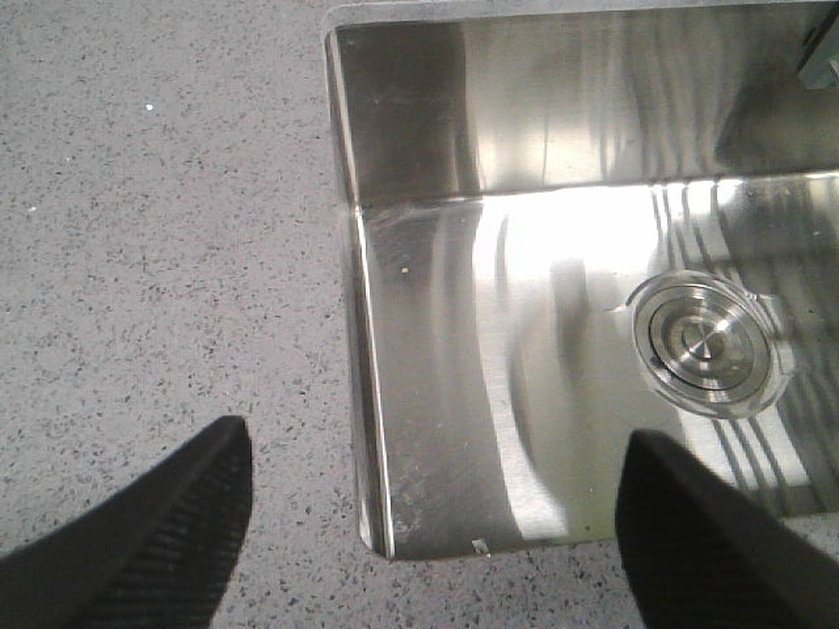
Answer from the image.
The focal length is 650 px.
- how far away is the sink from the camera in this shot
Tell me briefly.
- 18.8 in from the camera.
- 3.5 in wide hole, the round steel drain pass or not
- No.
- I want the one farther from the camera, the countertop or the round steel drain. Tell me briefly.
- I'd go with the round steel drain.
